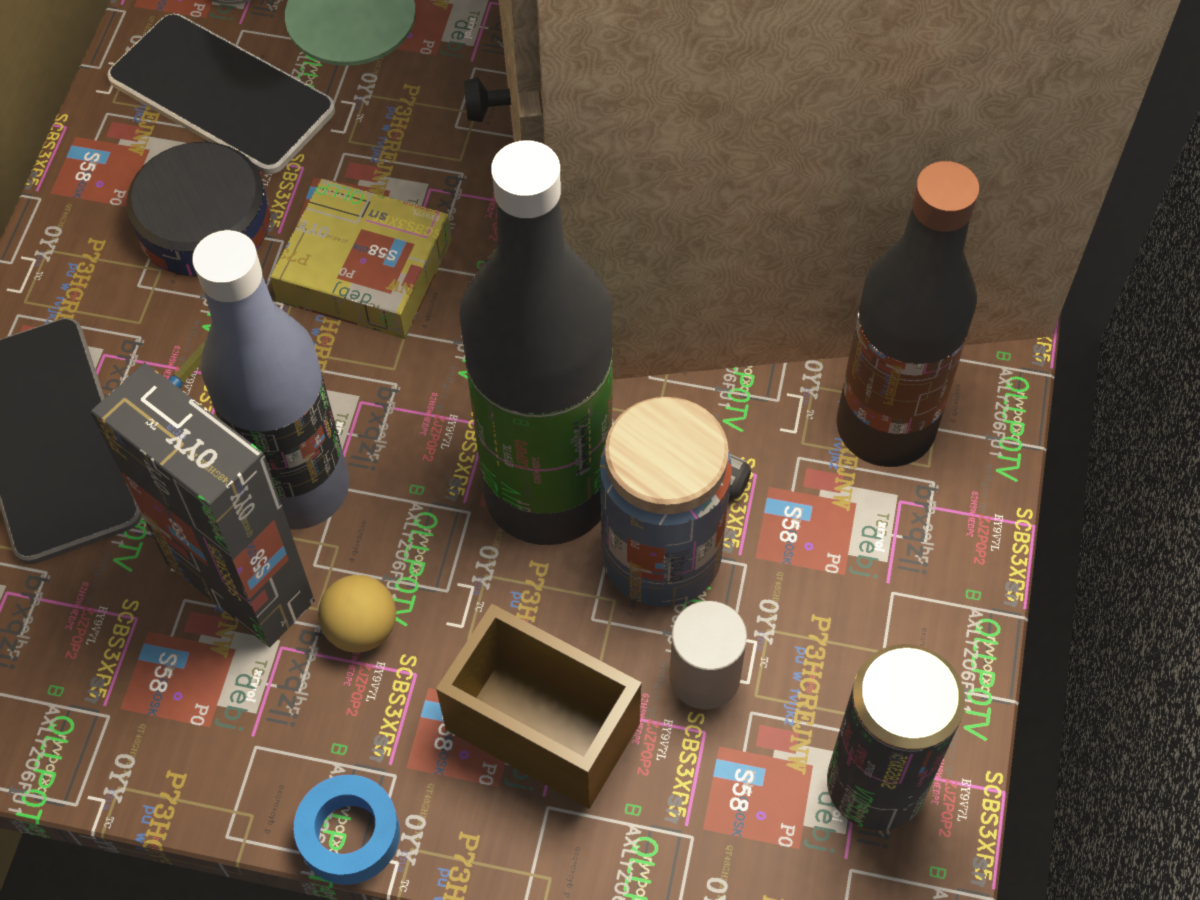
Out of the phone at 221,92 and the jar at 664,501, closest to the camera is the jar.
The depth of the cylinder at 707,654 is 37.6 in.
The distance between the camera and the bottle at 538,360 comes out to 34.8 in.
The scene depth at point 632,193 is 37.2 in.
